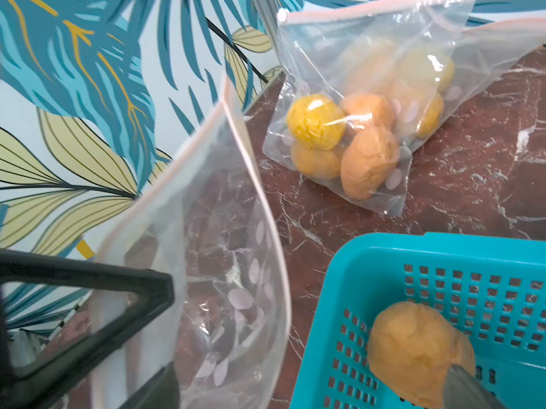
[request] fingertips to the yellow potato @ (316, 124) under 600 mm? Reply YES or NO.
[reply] YES.
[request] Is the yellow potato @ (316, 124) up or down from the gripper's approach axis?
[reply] Up.
